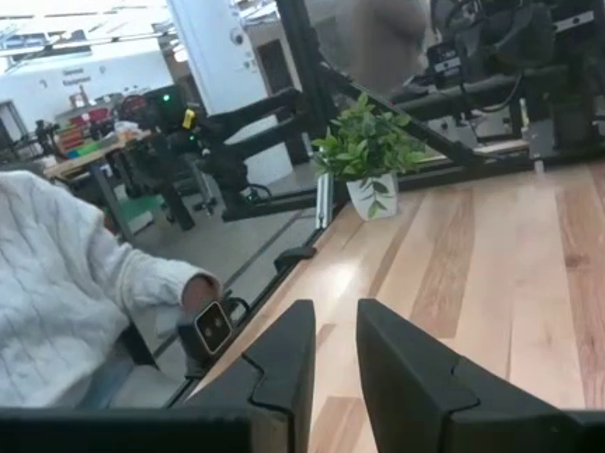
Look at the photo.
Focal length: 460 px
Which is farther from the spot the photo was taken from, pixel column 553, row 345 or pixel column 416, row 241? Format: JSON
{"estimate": "pixel column 416, row 241"}
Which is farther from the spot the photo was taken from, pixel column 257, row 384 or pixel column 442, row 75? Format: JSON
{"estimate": "pixel column 442, row 75"}
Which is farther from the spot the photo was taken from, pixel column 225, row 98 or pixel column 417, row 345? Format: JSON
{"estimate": "pixel column 225, row 98"}
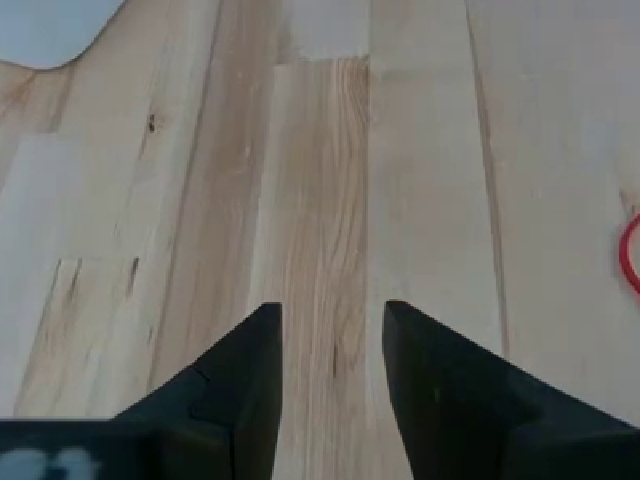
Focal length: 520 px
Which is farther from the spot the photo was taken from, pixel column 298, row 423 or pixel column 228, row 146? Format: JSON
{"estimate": "pixel column 228, row 146"}
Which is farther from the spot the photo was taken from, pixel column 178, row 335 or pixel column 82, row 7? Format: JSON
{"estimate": "pixel column 82, row 7"}
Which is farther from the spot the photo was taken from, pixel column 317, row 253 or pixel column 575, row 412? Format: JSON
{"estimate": "pixel column 317, row 253"}
